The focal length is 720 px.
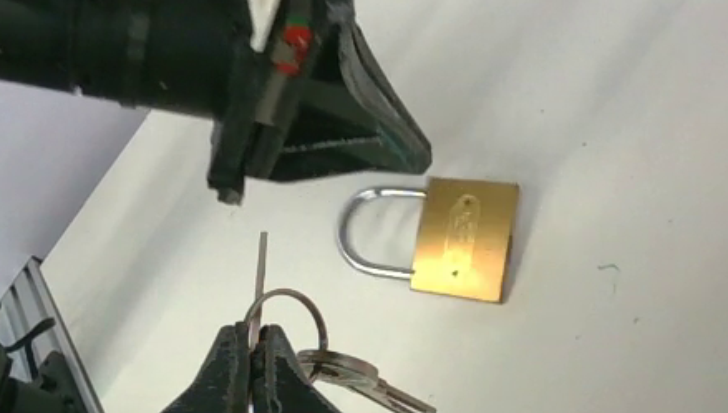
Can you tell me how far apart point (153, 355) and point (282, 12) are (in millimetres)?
423

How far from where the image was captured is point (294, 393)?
0.330ft

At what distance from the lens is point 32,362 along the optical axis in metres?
0.689

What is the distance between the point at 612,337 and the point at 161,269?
0.415 metres

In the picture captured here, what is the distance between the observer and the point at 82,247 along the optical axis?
77.3 cm

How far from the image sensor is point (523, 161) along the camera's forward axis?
0.449m

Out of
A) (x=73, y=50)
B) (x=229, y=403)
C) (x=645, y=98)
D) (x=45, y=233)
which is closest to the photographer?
(x=229, y=403)

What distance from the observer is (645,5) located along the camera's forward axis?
45.5 cm

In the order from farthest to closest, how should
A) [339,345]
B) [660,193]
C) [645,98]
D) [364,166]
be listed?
[339,345]
[645,98]
[660,193]
[364,166]

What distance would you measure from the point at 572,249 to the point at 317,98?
182 mm

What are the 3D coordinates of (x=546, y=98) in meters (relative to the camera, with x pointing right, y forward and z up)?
(0.109, 0.463, 0.065)

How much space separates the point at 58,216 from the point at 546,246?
646 millimetres

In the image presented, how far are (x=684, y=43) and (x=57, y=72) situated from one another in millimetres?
334

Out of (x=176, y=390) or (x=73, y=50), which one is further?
(x=176, y=390)

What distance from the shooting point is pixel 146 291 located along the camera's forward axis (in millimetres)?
639

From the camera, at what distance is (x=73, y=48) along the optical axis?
0.801 feet

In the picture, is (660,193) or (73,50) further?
(660,193)

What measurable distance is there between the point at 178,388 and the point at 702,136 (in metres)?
0.388

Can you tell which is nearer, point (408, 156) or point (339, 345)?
point (408, 156)

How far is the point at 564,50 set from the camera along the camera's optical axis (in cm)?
47.6

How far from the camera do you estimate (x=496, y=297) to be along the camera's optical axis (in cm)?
39.8

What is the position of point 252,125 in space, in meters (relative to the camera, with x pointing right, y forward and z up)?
(-0.042, 0.266, 0.030)

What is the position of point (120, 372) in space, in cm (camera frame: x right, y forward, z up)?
(-21.4, 60.0, -14.6)
